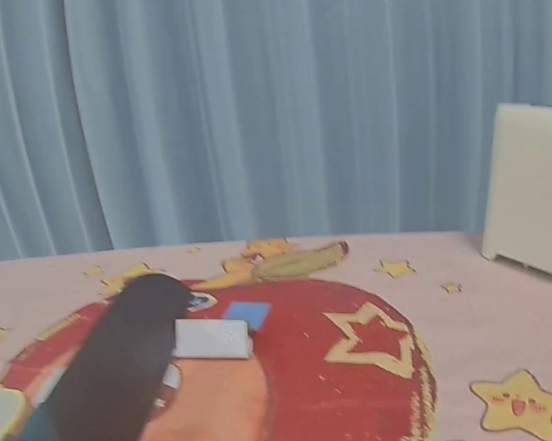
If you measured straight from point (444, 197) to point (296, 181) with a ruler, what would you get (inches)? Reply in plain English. The distance of point (444, 197) from point (296, 181) is about 15.1 inches.
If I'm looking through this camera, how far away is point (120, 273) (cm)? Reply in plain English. From the lens, point (120, 273) is about 45.5 centimetres away.
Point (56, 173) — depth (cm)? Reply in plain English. Seen from the camera, point (56, 173) lies at a depth of 107.0 centimetres.
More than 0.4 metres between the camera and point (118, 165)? yes
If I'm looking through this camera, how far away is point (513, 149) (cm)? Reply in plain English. Point (513, 149) has a depth from the camera of 30.9 centimetres.
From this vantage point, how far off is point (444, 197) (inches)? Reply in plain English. Point (444, 197) has a depth from the camera of 35.6 inches.
